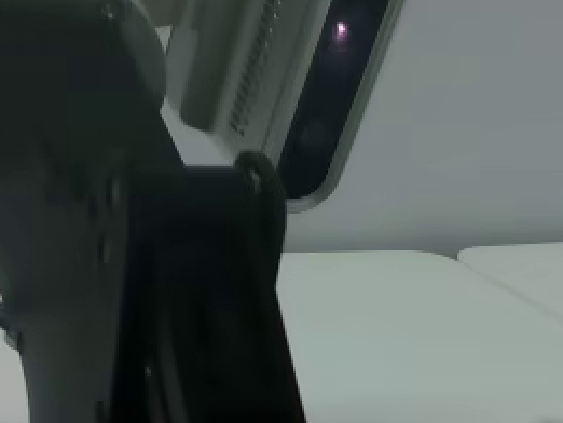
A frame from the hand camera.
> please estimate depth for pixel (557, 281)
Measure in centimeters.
83 cm.
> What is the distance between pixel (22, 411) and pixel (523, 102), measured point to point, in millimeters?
469 mm.
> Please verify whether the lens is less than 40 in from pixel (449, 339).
Yes.
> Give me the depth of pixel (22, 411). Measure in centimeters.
56 cm.
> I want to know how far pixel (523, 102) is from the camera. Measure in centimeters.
90 cm.
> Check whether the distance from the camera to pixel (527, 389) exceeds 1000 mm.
No.
